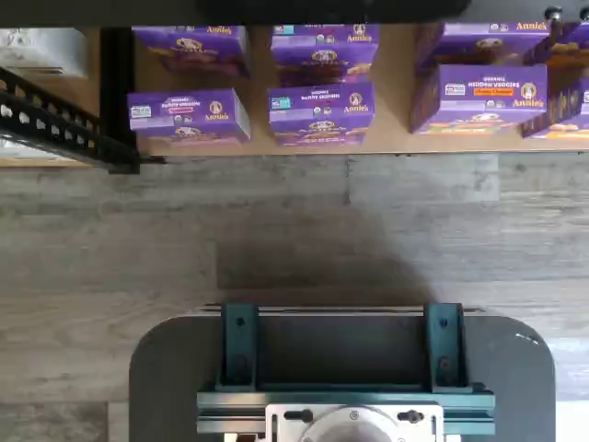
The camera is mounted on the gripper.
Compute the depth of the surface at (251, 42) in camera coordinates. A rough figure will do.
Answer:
The distance between the lens and the surface at (251, 42) is 93cm.
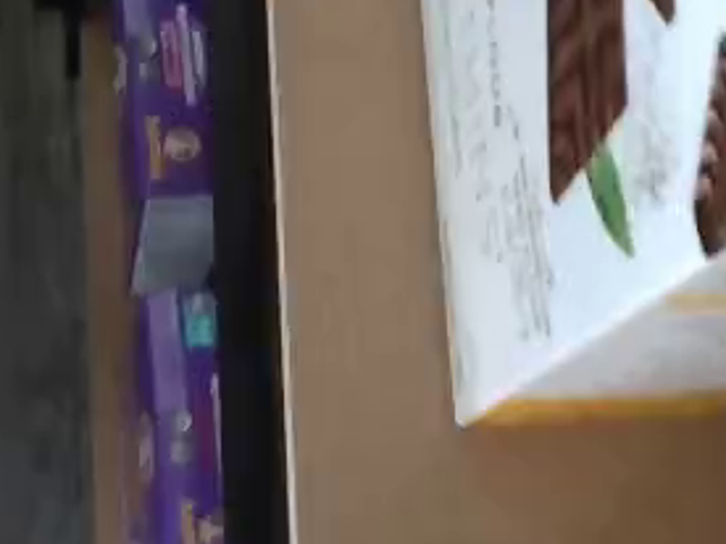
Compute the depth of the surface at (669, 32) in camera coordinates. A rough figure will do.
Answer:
The distance between the lens and the surface at (669, 32) is 18cm.
